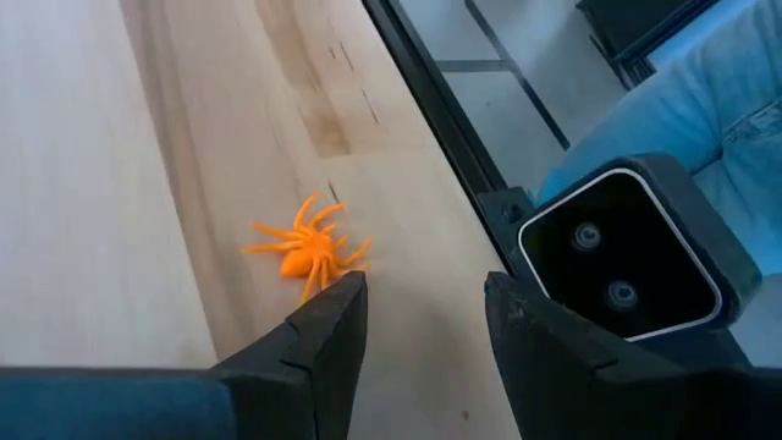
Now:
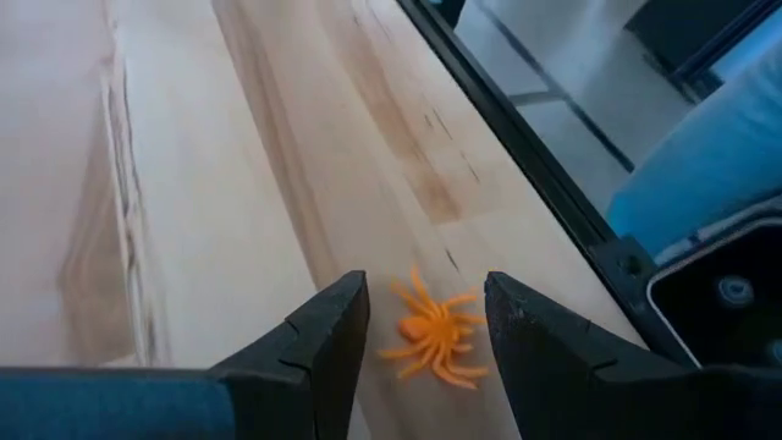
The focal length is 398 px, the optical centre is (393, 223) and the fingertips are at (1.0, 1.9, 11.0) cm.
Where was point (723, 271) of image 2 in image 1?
[581, 219]
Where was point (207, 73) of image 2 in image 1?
out of view
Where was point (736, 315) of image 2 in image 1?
[587, 259]
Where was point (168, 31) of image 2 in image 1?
out of view
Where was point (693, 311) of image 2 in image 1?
[554, 254]
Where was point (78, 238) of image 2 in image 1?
out of view
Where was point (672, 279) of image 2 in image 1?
[538, 224]
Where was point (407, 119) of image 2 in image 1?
[309, 47]
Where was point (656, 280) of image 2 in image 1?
[526, 226]
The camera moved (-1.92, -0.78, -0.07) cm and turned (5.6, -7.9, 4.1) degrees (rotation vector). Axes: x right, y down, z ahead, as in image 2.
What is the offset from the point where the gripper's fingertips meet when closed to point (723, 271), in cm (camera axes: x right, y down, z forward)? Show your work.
Same point in image 1: (581, 219)
Lens distortion: small
With the camera's turn undone = (581, 219) rotated by (-5.6, 7.9, -4.1) degrees = (654, 243)
Disparity in x = 654 - 723 = -69 px
Pixels from centre = 654 - 393 = 261 px
Depth = (focal length * move right - pixels from centre * move ahead) / disparity = (398 * (-1.92) - 261 * (-0.07)) / (-69) = (-764.16 - (-18.27)) / (-69) = -745.89 / (-69) = 10.8 cm
Right of the camera = (x - centre x) * depth / focal length = (723 - 393) * 10.8 / 398 = 9.0 cm
Down from the camera = (y - centre y) * depth / focal length = (271 - 223) * 10.8 / 398 = 1.3 cm
From the fingertips = (right, down, depth) - fingertips = (9.0, 1.3, 10.8) - (1.0, 1.9, 11.0) = (8.0, -0.6, -0.2) cm
Between the fingers? no
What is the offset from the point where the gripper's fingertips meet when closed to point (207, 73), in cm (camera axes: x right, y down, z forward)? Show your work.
Same point in image 1: out of view, so can't triangulate
Estimated depth ≈ 13.6 cm
Right of the camera = (x - centre x) * depth / focal length = (207 - 393) * 13.6 / 398 = -6.4 cm
Down from the camera = (y - centre y) * depth / focal length = (73 - 223) * 13.6 / 398 = -5.1 cm
From the fingertips = (right, down, depth) - fingertips = (-6.4, -5.1, 13.6) - (1.0, 1.9, 11.0) = (-7.4, -7.0, 2.6) cm
Between the fingers? no
